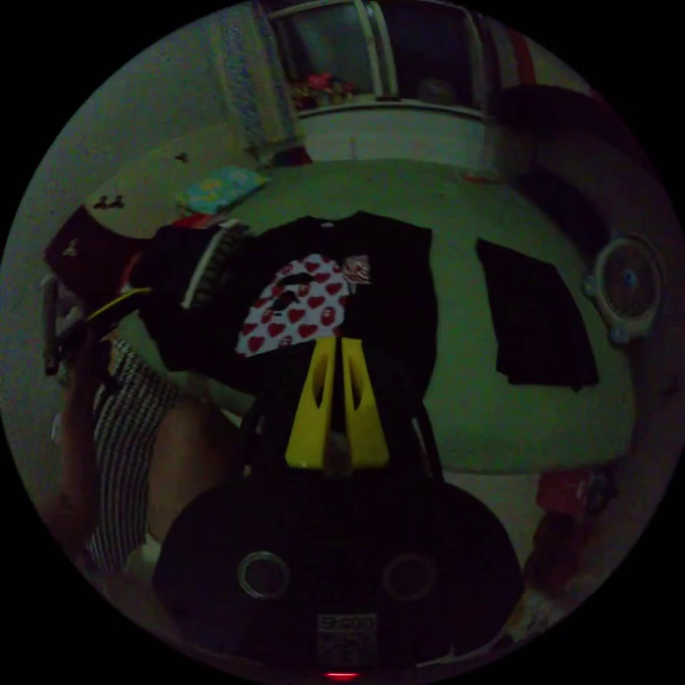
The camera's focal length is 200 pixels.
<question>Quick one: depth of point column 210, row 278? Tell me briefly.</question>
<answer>About 505 mm from the camera.</answer>
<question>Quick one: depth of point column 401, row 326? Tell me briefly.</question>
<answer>About 382 mm from the camera.</answer>
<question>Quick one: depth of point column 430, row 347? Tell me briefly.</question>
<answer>About 354 mm from the camera.</answer>
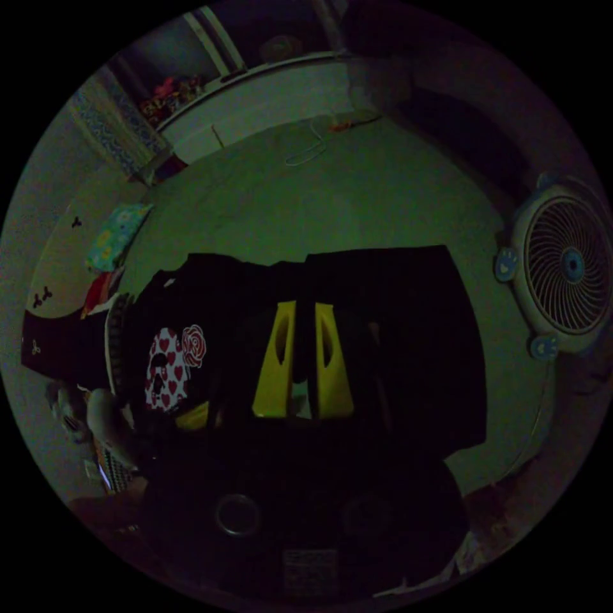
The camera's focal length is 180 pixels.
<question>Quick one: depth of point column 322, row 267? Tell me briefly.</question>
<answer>About 352 mm from the camera.</answer>
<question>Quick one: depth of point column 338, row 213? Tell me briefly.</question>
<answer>About 413 mm from the camera.</answer>
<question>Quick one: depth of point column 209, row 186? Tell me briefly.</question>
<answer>About 692 mm from the camera.</answer>
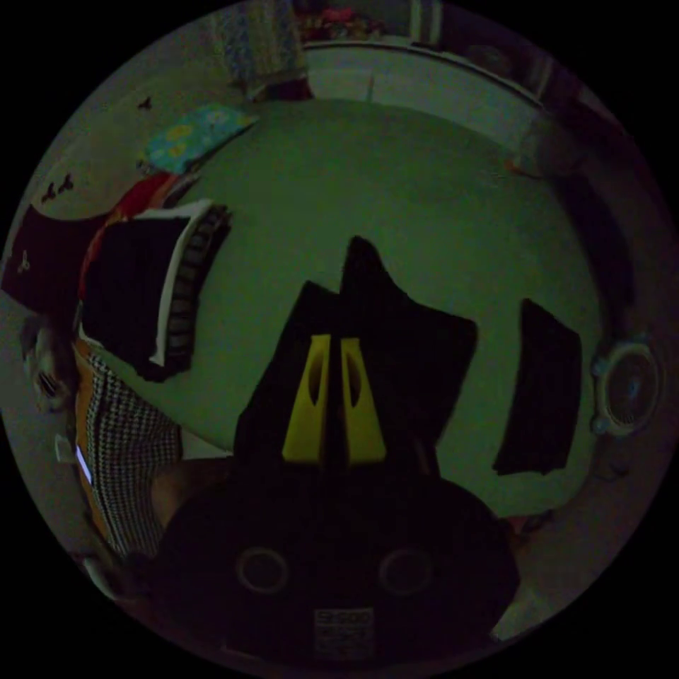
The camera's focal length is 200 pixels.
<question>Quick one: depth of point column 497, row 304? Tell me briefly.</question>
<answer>About 366 mm from the camera.</answer>
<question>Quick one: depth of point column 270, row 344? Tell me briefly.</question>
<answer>About 378 mm from the camera.</answer>
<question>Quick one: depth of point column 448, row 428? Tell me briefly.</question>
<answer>About 334 mm from the camera.</answer>
